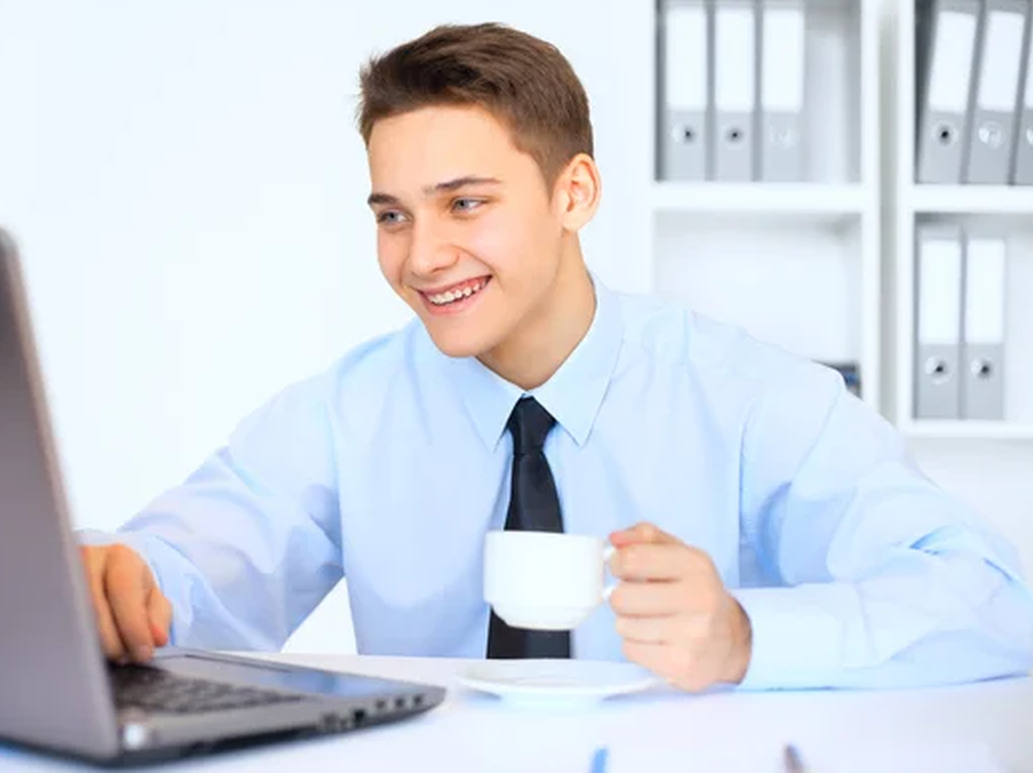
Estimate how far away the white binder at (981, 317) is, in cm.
259.4
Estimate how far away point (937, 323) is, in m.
2.590
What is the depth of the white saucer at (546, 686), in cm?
97.9
